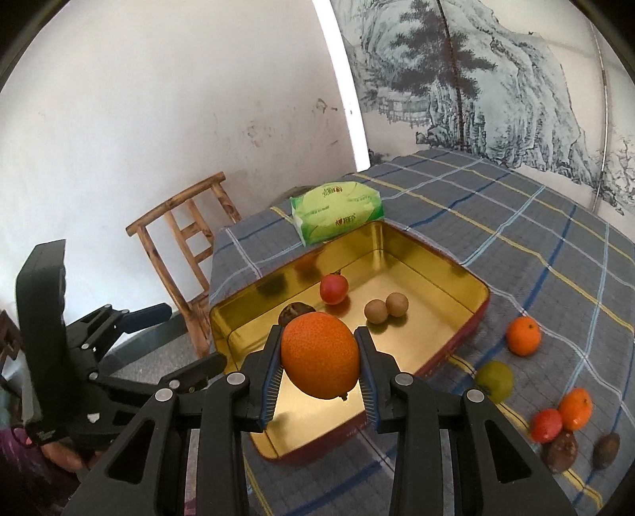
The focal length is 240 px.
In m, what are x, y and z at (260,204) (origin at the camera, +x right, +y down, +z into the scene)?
(-0.253, -0.287, 1.036)

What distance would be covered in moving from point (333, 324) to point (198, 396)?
0.203 feet

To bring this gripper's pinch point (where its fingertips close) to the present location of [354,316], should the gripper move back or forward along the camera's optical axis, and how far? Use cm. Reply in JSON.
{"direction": "forward", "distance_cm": 13.1}

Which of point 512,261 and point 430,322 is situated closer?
point 430,322

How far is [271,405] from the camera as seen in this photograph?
77 millimetres

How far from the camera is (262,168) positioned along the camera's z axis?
0.957 m

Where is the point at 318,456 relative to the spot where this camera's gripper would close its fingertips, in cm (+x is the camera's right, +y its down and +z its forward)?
(-0.1, 11.6, 2.7)

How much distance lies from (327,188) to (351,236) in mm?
109

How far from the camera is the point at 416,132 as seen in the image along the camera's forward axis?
30.19 inches

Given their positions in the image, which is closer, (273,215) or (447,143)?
(273,215)

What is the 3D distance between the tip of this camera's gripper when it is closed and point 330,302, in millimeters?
136

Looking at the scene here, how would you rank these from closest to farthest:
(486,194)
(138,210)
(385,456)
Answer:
(385,456), (486,194), (138,210)

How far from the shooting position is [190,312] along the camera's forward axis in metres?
0.757

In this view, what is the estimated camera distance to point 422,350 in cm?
21.1

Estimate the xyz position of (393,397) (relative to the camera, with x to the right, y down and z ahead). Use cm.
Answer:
(2.6, 4.4, 7.2)

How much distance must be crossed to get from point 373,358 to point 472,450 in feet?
0.179

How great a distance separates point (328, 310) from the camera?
0.902ft

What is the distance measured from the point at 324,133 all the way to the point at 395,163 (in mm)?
565

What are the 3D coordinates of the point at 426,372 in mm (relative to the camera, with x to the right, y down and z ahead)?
(82, 78, 159)

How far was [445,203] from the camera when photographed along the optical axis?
391 millimetres

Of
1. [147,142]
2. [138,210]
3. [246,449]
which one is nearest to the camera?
[246,449]

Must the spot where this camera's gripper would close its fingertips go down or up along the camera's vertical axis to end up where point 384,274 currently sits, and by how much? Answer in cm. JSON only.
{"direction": "up", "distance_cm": 3.0}

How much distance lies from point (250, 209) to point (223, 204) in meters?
0.238

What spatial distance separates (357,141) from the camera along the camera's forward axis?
105.9 cm

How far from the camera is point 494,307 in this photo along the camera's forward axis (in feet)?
0.710

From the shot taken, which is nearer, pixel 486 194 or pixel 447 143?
pixel 486 194

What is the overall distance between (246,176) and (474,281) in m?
0.958
